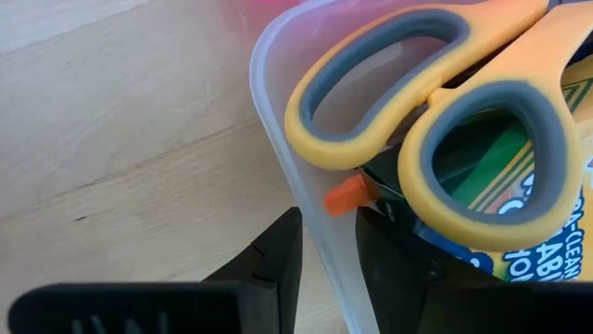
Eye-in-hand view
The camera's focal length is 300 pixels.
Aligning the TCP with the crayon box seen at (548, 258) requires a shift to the right.
